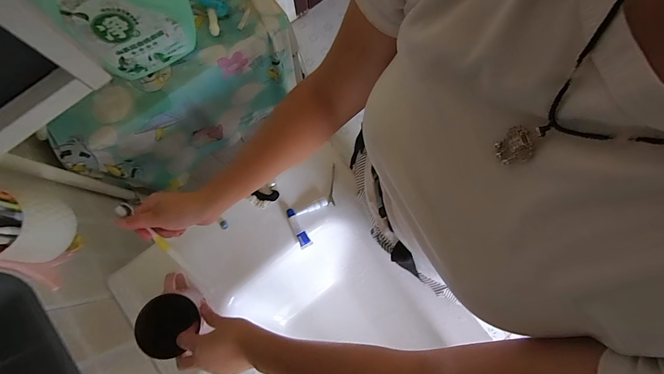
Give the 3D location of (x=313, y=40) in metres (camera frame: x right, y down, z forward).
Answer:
(-0.097, -0.775, 1.663)

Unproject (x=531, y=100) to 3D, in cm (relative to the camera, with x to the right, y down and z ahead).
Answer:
(9.9, -4.3, 15.7)

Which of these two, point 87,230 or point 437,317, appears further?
point 87,230

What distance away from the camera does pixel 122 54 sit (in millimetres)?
599

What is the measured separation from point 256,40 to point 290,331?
24.57 inches

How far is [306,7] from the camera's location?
1.65m

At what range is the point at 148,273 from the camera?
1.950ft

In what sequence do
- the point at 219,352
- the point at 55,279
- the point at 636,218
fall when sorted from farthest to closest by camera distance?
the point at 55,279 > the point at 219,352 > the point at 636,218

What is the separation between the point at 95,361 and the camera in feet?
1.44

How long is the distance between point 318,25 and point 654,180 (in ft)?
5.87

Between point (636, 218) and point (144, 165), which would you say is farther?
point (144, 165)

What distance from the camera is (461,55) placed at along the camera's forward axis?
0.17 metres

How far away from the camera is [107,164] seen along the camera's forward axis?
2.281 feet

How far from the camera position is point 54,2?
47.2 cm

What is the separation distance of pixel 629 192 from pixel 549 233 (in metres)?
0.04

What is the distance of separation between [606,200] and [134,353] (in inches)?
24.42

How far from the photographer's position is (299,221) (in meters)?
0.58

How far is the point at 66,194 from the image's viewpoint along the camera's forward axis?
63.0 cm

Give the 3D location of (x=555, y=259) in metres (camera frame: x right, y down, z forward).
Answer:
(0.118, 0.038, 0.167)

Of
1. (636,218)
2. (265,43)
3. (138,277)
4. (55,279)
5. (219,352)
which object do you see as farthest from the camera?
(265,43)

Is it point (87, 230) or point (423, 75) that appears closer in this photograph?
point (423, 75)

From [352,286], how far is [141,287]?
40.4 centimetres

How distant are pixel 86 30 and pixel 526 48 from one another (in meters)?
0.66
